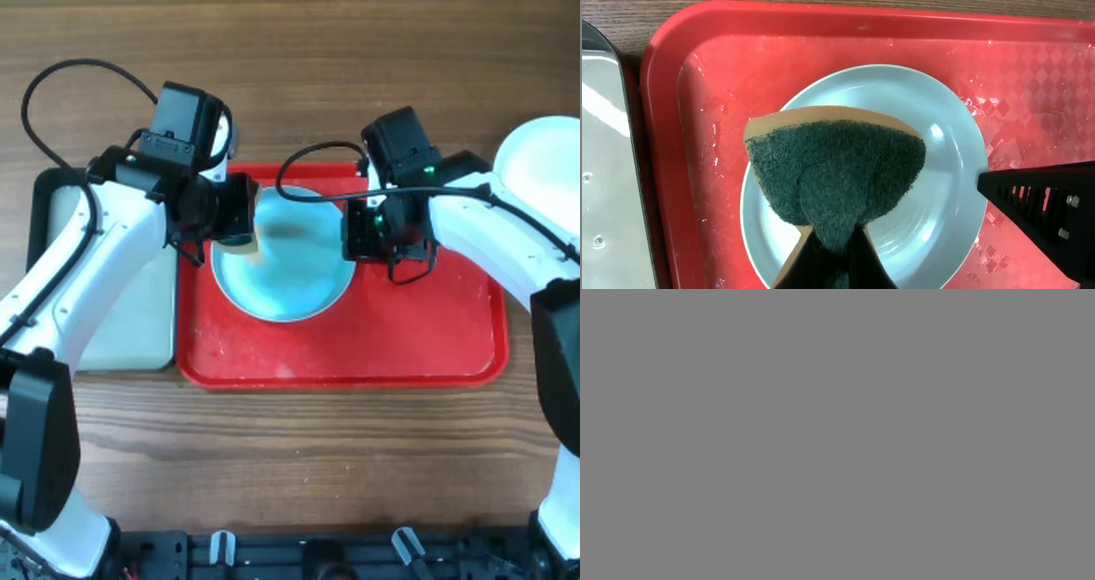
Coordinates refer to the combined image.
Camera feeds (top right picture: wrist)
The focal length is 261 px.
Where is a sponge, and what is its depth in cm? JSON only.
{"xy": [834, 172], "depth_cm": 7.8}
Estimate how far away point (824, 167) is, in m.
0.077
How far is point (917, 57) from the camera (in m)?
0.196
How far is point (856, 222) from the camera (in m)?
0.083
